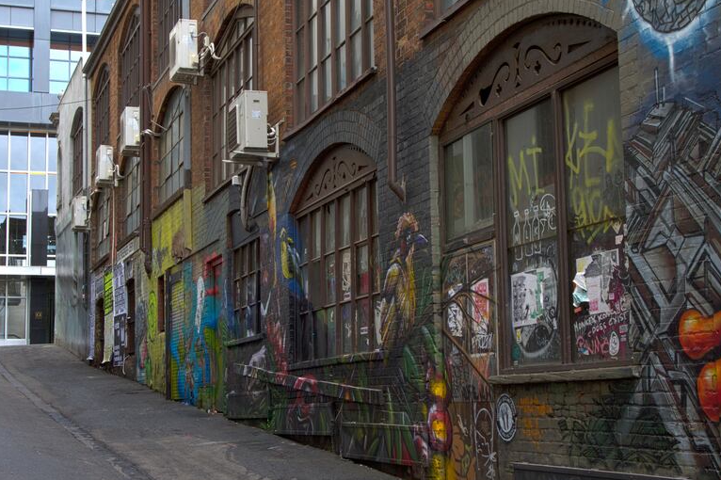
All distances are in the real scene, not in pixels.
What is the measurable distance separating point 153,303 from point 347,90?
11.7 metres

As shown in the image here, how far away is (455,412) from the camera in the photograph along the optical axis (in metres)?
9.89

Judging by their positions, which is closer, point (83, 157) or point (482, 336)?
point (482, 336)

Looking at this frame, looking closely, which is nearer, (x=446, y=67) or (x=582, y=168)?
(x=582, y=168)

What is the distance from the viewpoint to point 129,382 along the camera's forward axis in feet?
79.2

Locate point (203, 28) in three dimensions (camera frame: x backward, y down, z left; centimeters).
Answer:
(-1916, -392, 291)

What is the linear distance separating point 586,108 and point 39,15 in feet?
136

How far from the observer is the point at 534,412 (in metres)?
8.57

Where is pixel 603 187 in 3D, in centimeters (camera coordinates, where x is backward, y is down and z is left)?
(-792, -40, -186)

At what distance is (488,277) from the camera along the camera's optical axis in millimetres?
9440

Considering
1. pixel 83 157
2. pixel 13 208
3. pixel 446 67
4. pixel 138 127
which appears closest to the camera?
pixel 446 67

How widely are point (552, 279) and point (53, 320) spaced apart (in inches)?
1608

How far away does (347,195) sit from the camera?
42.0 feet

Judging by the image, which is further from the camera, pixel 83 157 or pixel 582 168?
pixel 83 157

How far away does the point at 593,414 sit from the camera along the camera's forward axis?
7748mm

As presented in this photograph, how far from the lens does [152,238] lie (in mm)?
23159

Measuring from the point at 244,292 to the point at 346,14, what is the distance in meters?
5.56

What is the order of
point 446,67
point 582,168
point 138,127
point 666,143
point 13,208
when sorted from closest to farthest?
point 666,143
point 582,168
point 446,67
point 138,127
point 13,208

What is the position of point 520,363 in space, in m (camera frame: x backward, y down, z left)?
(-8.95, 1.07, -1.39)

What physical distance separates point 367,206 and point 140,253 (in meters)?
13.1

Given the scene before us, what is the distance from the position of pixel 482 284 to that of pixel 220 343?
29.7ft

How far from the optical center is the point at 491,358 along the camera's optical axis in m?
9.34

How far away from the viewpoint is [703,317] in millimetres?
6548
